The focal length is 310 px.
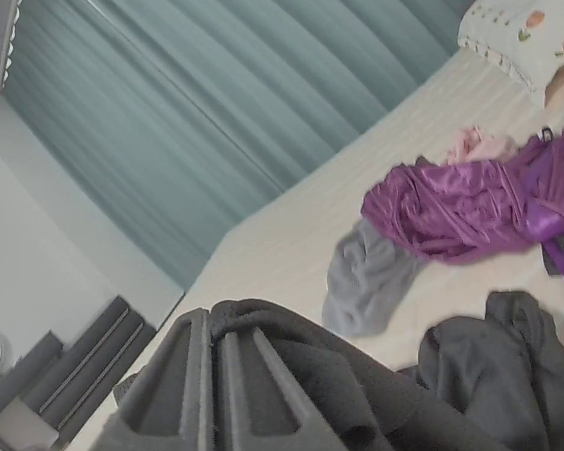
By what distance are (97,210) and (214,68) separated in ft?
6.20

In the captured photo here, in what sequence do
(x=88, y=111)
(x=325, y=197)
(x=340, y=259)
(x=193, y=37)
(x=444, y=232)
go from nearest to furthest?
1. (x=444, y=232)
2. (x=340, y=259)
3. (x=325, y=197)
4. (x=193, y=37)
5. (x=88, y=111)

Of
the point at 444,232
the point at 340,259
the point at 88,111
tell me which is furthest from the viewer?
the point at 88,111

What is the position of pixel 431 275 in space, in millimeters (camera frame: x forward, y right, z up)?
(515, 243, -86)

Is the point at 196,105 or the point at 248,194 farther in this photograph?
the point at 248,194

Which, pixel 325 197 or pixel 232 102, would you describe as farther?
pixel 232 102

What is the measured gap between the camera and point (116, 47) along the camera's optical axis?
64.08 inches

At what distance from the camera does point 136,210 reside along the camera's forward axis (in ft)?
8.31

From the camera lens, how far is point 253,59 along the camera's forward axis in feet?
4.98

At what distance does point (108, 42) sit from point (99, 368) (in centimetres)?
248.9

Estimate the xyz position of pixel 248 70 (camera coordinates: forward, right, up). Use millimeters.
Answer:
(1558, -155, 831)

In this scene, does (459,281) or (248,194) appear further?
(248,194)

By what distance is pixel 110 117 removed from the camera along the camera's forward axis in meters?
2.00

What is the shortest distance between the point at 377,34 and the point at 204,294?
141.6 centimetres

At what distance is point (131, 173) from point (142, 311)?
1.26 meters

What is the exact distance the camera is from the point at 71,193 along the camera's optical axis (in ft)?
8.20

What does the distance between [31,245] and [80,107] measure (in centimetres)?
141.0

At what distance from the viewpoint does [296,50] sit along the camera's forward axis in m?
1.44

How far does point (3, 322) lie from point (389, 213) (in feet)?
9.78

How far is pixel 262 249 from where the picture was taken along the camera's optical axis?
121.8cm

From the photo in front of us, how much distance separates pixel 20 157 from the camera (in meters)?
2.22

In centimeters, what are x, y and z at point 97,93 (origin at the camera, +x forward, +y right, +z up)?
(189.3, -134.1, 94.2)

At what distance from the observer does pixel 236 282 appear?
45.29 inches
